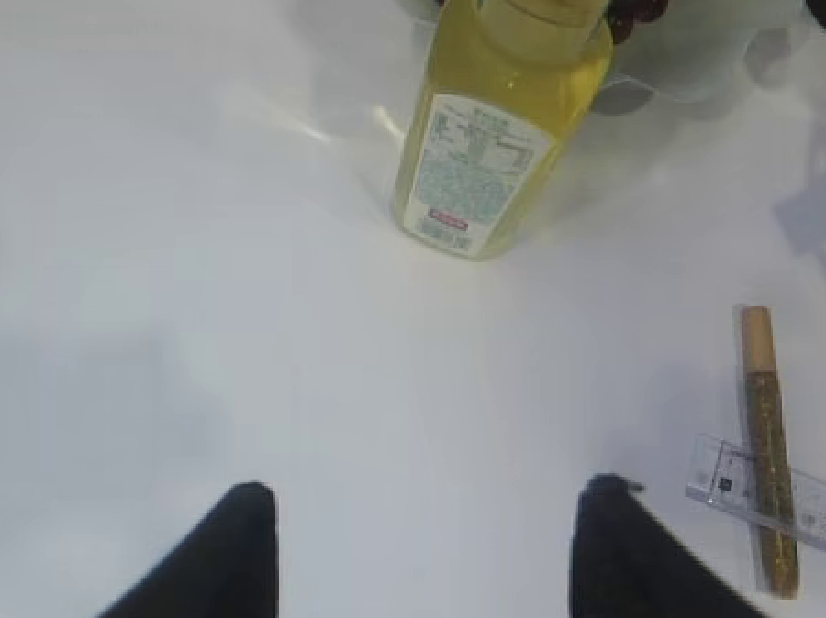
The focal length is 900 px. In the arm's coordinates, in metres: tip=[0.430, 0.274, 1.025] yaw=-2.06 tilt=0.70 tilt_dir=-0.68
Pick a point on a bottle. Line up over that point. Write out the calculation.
Bottle: pixel (522, 50)
Where the gripper would land: (316, 585)
Gap right in the image: about 0.052 m
Gap up in the image: about 0.162 m
Image right, in the arm's axes = (cos(yaw), sin(yaw)) = (cos(-2.06), sin(-2.06)) = (-0.470, -0.883)
Image up, in the arm's axes = (-sin(yaw), cos(yaw)) = (0.883, -0.470)
Move = gap right * image right + gap up * image up = 0.052 * (-0.470, -0.883) + 0.162 * (0.883, -0.470) = (0.119, -0.122) m
Goal = tip + move = (0.430, 0.274) + (0.119, -0.122) = (0.549, 0.152) m
Length of the move = sqrt(0.119^2 + (-0.122)^2) = 0.170 m
Lined up already (within 0.02 m)? 0.170 >= 0.02, so no
